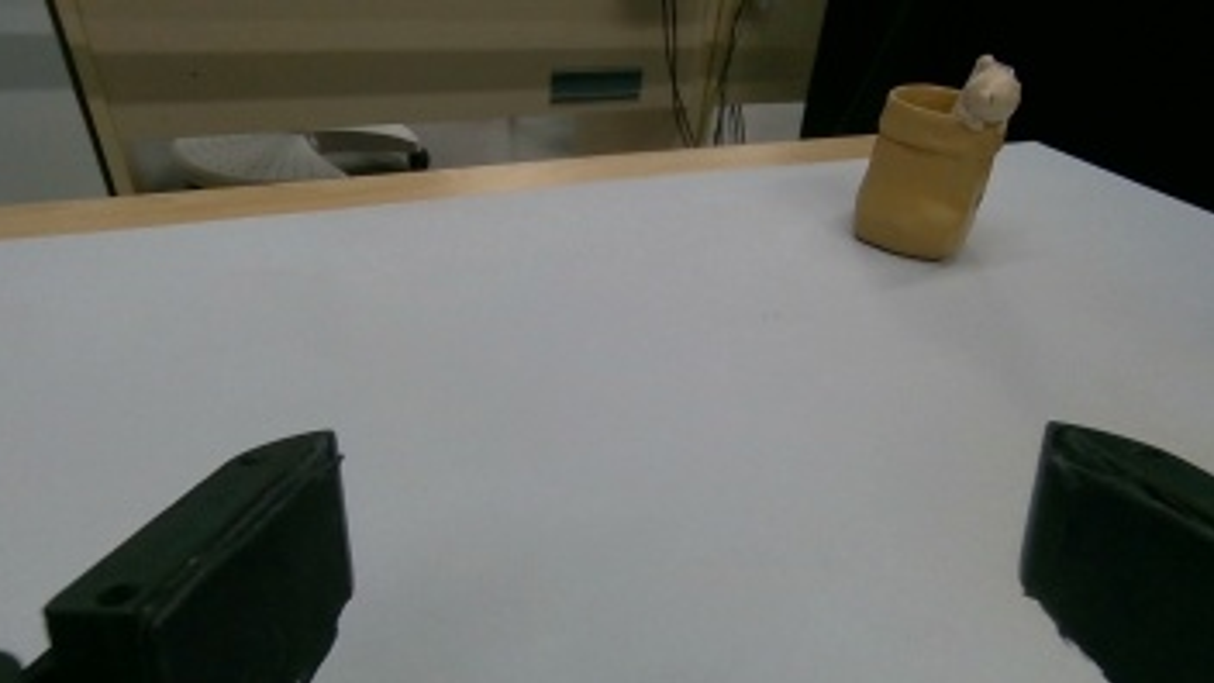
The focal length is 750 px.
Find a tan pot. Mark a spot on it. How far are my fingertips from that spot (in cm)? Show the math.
Where the fingertips would meet: pixel (671, 463), depth ≈ 11.4 cm
Tan pot: pixel (929, 167), depth ≈ 40.0 cm
Forward = object depth − fingertip depth = 40.0 − 11.4 = 28.6 cm
Right of the fingertips ≈ 16.3 cm
Down from the fingertips ≈ -14.0 cm
Straight-line distance = √(forward² + right² + down²) = √(28.6² + 16.3² + (-14.0)²) = 35.8 cm
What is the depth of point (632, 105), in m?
1.61
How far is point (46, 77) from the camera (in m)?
1.12
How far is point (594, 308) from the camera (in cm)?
35.1
